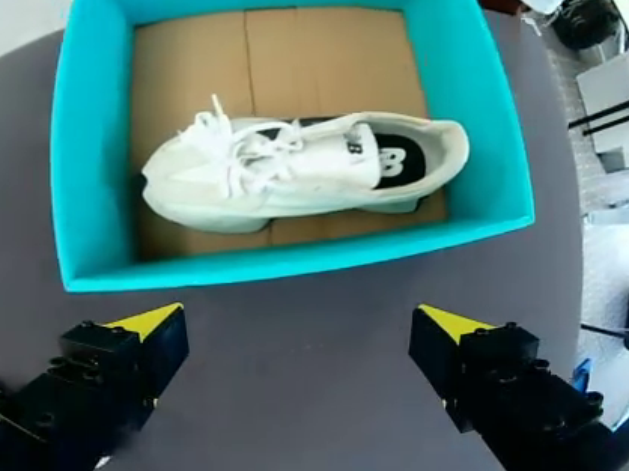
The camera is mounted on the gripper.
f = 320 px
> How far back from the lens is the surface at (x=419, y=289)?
Around 14.1 in.
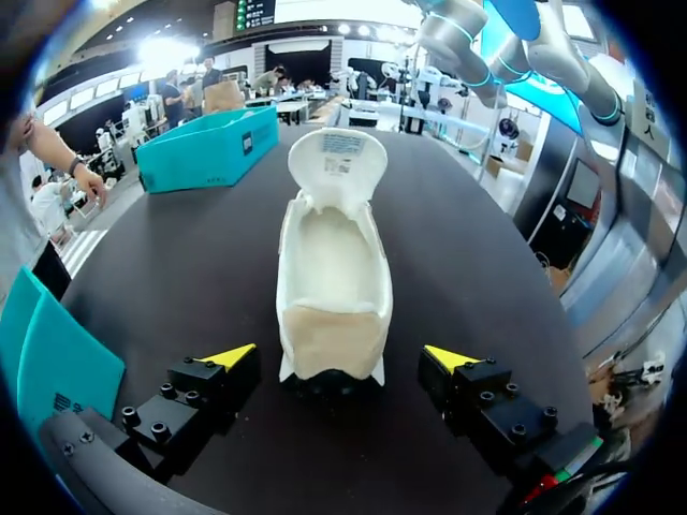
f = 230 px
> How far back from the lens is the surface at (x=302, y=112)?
Around 73.2 in.
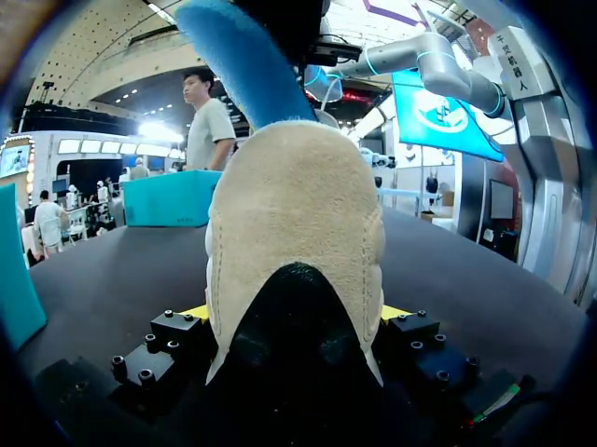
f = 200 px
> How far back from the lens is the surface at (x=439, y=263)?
Around 9.1 in.
